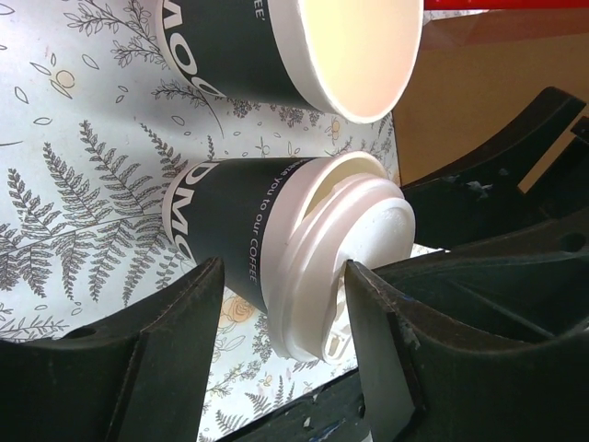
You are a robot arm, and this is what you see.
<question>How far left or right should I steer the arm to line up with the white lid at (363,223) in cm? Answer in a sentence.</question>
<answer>With respect to the gripper tips, the lateral displacement of the white lid is 3.1 centimeters right.</answer>
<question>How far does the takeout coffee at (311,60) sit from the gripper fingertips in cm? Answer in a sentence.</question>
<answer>The Euclidean distance from the gripper fingertips to the takeout coffee at (311,60) is 7.9 centimeters.</answer>
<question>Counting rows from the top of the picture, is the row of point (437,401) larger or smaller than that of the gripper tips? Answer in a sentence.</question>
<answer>The row number is larger for point (437,401).</answer>
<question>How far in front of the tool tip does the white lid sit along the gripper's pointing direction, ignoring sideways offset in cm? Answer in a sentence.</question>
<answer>Looking down the gripper's axis, the fingertips are behind the white lid by 0.9 centimeters.</answer>
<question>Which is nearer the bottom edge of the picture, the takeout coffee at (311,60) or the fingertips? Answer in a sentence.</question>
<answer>The fingertips are closer to the bottom edge than the takeout coffee at (311,60).</answer>
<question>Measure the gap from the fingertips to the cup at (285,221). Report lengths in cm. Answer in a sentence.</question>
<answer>The Euclidean distance from the gripper fingertips to the cup at (285,221) is 2.2 centimeters.</answer>
